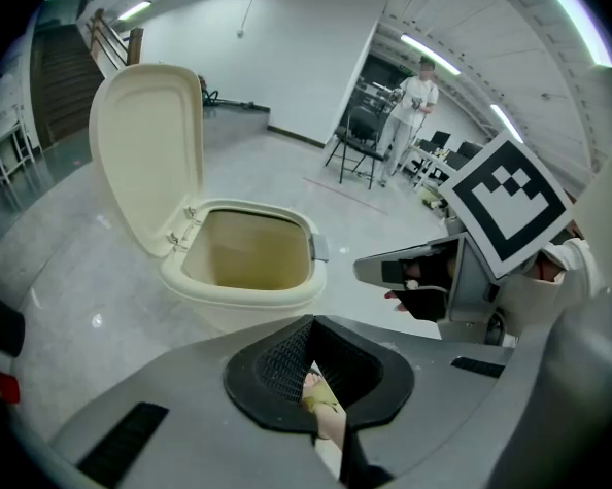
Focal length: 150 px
1. Which is further into the scene, the surface at column 437, row 251 or the bin near column 251, row 262?
A. the surface at column 437, row 251
B. the bin near column 251, row 262
B.
2. depth of the surface at column 169, row 185
A. 0.17 m
B. 0.27 m
C. 0.11 m
A.
3. what is distance of the surface at column 178, row 245 to the camera
A. 0.20 m
B. 0.13 m
A.
4. Tell me the distance from the viewpoint to the surface at column 346, row 166.
A. 0.91 m
B. 1.90 m
C. 0.43 m
B.
5. What distance is the surface at column 320, row 255 from the camera at?
A. 0.17 m
B. 0.28 m
B.
